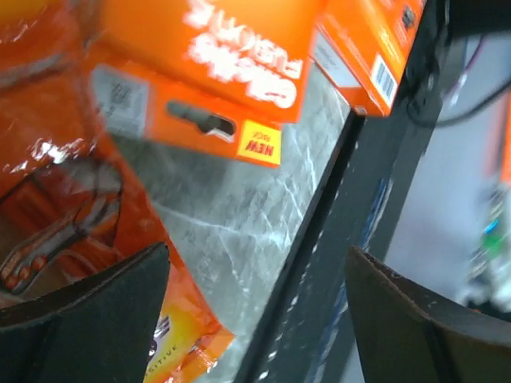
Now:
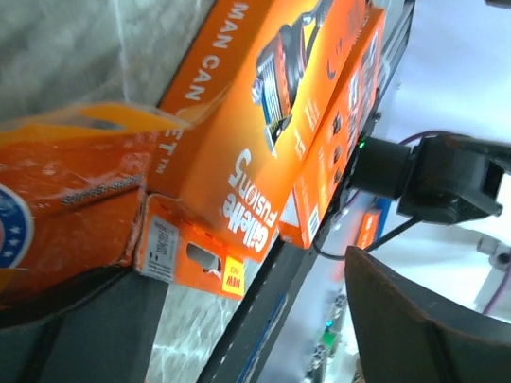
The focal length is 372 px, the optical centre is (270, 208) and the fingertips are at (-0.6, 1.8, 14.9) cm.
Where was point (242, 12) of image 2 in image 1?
out of view
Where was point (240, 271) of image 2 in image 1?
[274, 138]
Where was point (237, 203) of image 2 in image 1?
[220, 47]
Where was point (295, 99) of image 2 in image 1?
out of view
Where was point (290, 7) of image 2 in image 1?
out of view
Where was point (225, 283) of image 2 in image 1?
[244, 148]
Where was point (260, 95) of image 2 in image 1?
out of view
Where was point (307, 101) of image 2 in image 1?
out of view
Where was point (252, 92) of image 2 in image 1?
out of view
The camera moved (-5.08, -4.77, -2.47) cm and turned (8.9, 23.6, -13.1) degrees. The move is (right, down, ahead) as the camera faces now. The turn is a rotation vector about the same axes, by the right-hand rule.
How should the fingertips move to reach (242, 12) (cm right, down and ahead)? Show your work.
In image 1: out of view, so can't triangulate
Estimated depth ~ 13.2 cm
Right of the camera = (x - centre x) * depth / focal length = (242 - 270) * 13.2 / 372 = -1.0 cm
Down from the camera = (y - centre y) * depth / focal length = (12 - 208) * 13.2 / 372 = -7.0 cm
Offset = (right, down, depth) - fingertips = (-1.0, -7.0, 13.2) - (-0.6, 1.8, 14.9) = (-0.4, -8.8, -1.7) cm
Between the fingers? no
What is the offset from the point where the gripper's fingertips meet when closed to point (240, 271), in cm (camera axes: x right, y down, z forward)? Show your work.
In image 1: (274, 138)
Lens distortion: small
Corrected for the turn = (274, 138) rotated by (-8.9, -23.6, 13.1) degrees = (125, 178)
Disparity in x = 125 - 240 = -115 px
Pixels from centre = 125 - 270 = -145 px
Depth = (focal length * move right - pixels from centre * move ahead) / disparity = (372 * (-5.08) - (-145) * (-2.47)) / (-115) = (-1889.76 - 358.15) / (-115) = -2247.91 / (-115) = 19.5 cm
Right of the camera = (x - centre x) * depth / focal length = (240 - 270) * 19.5 / 372 = -1.6 cm
Down from the camera = (y - centre y) * depth / focal length = (271 - 208) * 19.5 / 372 = 3.3 cm
Offset = (right, down, depth) - fingertips = (-1.6, 3.3, 19.5) - (-0.6, 1.8, 14.9) = (-1.0, 1.5, 4.6) cm
Between the fingers? no
